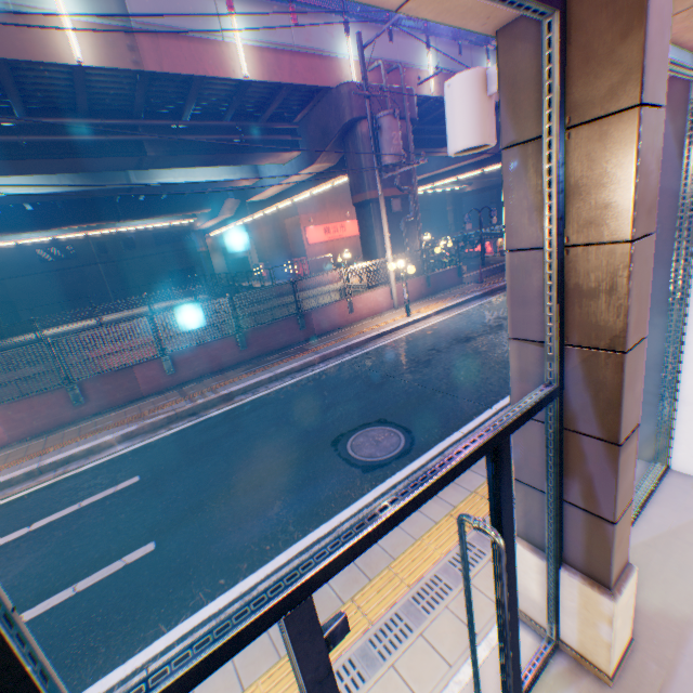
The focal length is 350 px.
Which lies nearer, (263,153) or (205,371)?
(205,371)

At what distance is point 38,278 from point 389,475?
51.9 metres

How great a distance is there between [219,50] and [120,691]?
16041mm

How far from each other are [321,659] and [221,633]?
1.51ft

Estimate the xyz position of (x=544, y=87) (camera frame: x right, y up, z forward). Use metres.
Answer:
(0.95, 1.25, 1.67)

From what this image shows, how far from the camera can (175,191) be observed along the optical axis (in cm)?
2092

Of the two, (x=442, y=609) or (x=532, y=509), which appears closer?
(x=532, y=509)

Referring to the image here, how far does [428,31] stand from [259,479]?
21.1 m

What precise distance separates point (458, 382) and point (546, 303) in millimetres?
6227

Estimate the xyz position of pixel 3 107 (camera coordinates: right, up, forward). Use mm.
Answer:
(-11351, 7908, 11477)

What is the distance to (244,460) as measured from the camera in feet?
21.3

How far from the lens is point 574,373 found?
2.05m

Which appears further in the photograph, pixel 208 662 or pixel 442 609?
pixel 442 609

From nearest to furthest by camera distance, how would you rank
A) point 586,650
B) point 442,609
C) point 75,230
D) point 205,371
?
point 586,650, point 442,609, point 205,371, point 75,230

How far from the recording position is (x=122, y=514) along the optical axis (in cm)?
563

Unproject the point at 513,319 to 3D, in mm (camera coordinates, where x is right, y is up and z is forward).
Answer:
(1089, 173, 2256)

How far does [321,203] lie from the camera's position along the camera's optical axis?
33.1 meters

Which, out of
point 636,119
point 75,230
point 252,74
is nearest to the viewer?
point 636,119

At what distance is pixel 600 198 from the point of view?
1.69 meters

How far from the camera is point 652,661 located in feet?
8.50

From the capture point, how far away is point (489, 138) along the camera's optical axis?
213cm

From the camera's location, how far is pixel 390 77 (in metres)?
16.0

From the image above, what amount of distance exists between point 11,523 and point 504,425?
819 cm
